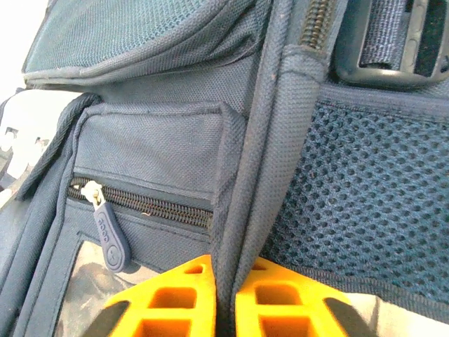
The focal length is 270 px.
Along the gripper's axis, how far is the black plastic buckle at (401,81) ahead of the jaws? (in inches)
0.9in
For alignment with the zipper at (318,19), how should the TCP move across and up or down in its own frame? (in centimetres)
2.4cm to the right and 7.5cm up
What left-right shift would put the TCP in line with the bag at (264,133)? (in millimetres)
10mm to the right
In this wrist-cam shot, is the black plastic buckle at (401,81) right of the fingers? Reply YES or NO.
YES
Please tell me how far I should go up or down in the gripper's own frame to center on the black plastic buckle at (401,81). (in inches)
2.3in up
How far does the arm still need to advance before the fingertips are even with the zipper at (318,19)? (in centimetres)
0.9cm
